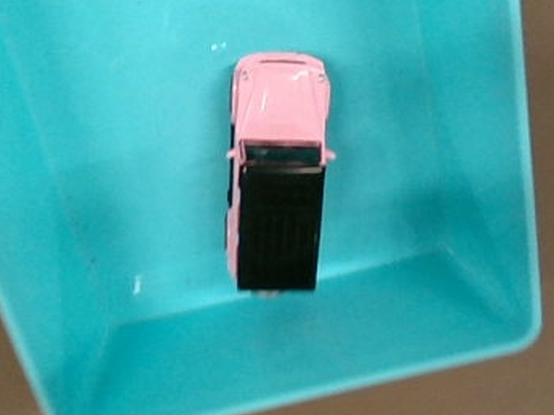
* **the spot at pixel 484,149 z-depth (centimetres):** 31.7
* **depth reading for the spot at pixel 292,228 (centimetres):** 32.8
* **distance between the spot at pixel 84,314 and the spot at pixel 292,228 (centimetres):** 13.6
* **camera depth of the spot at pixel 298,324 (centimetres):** 35.6
